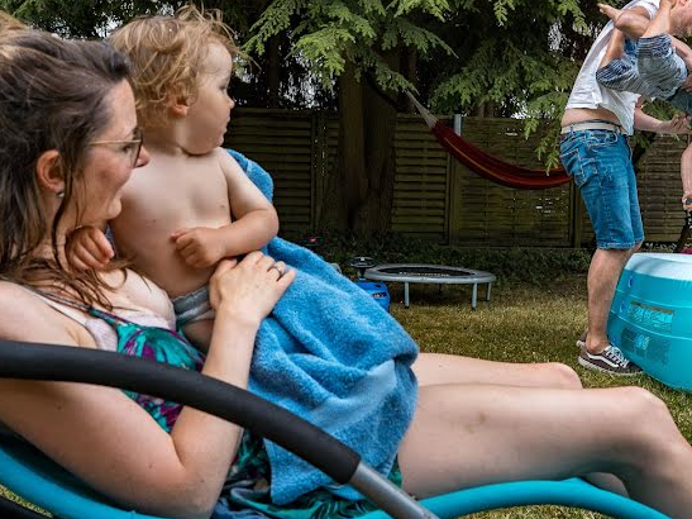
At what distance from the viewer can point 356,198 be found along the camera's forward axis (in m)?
8.97

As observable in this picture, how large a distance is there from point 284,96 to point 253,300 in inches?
359

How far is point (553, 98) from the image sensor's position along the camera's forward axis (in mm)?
6195

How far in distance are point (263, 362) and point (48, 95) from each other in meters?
0.49

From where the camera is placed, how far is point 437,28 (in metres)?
7.23

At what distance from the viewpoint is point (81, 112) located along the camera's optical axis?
127cm

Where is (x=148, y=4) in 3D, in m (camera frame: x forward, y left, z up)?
(6.64, 1.40, 1.82)

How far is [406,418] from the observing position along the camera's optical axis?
4.81 ft

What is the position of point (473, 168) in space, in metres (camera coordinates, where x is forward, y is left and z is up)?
(7.26, -1.01, 0.71)

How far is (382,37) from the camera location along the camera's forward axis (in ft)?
20.6

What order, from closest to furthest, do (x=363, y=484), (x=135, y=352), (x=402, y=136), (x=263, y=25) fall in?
1. (x=363, y=484)
2. (x=135, y=352)
3. (x=263, y=25)
4. (x=402, y=136)

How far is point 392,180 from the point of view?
919cm

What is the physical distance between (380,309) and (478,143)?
356 inches

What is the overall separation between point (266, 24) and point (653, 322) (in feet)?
11.3

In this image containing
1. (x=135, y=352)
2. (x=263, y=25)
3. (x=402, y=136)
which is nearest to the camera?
(x=135, y=352)

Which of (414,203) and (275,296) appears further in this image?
(414,203)

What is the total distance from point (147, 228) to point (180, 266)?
8 cm

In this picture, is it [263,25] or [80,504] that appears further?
[263,25]

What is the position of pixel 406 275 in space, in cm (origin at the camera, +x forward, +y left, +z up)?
(630, -41, -11)

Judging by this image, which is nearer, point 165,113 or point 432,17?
point 165,113

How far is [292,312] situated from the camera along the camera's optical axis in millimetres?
1501

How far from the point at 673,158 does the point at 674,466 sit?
1021 centimetres

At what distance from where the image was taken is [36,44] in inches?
51.2
